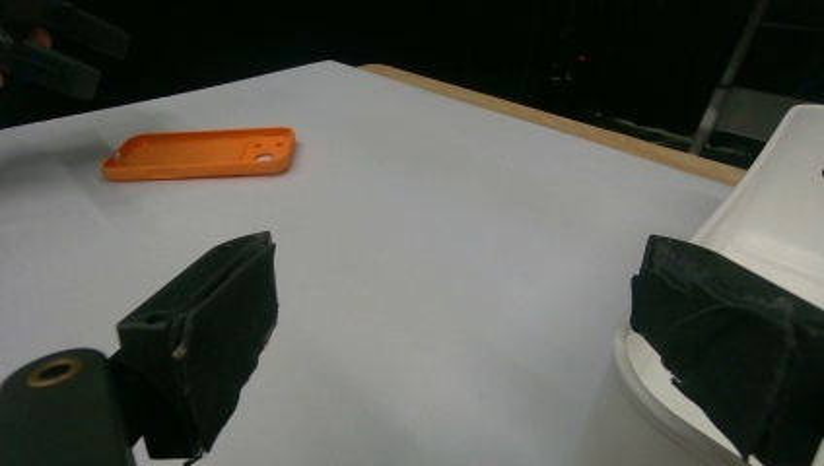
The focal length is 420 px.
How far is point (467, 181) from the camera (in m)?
0.357
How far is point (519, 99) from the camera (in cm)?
160.3
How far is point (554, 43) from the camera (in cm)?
164.4
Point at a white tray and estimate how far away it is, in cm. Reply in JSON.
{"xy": [768, 183], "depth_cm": 26.2}
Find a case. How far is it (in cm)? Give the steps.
Position in the image: (195, 154)
Edge pixels: (107, 158), (293, 150)
Apparent size = sqrt((293 - 107)^2 + (158 - 150)^2) = 186 px
Real size: about 15.9 cm
Distance = focal length * real size / apparent size = 420 * 15.9 / 186 = 35.9 cm
